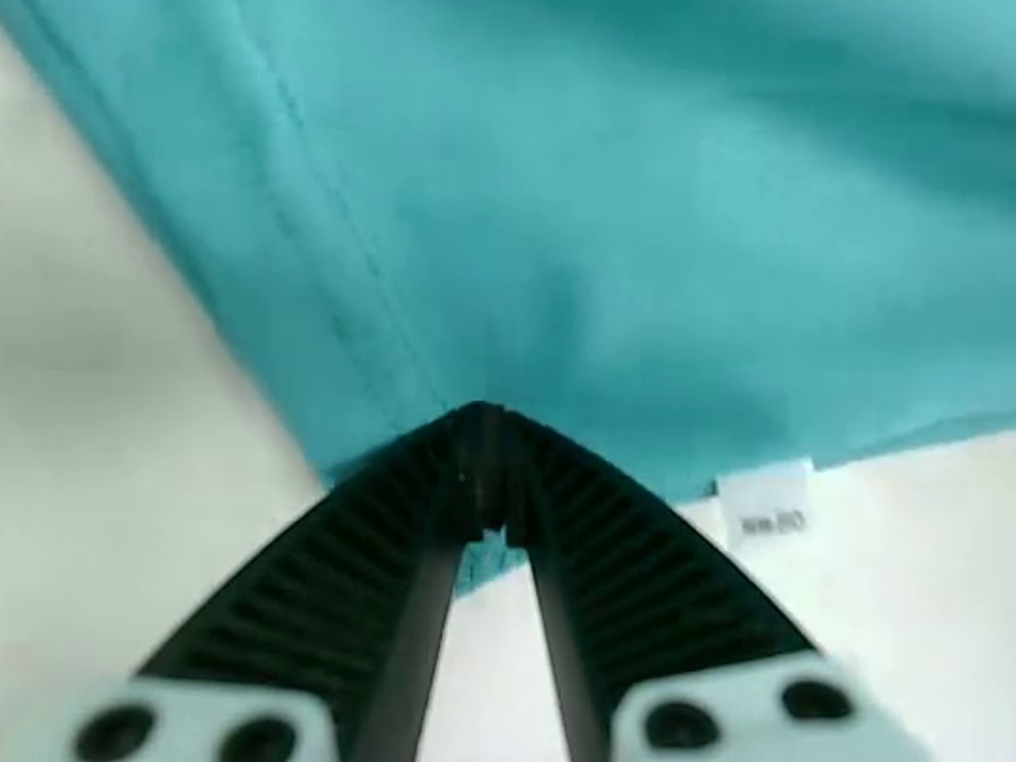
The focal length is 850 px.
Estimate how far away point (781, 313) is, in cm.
12.0
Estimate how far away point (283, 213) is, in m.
0.109
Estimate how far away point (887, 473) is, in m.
0.131
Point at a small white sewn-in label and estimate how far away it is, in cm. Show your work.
Position in the image: (766, 510)
Edge pixels: (721, 514), (806, 493)
Size in pixels = sqrt((806 - 721)^2 + (514 - 493)^2) = 88 px
Real size: about 1.4 cm
Depth = focal length * real size / size in pixels = 850 * 1.4 / 88 = 13.5 cm
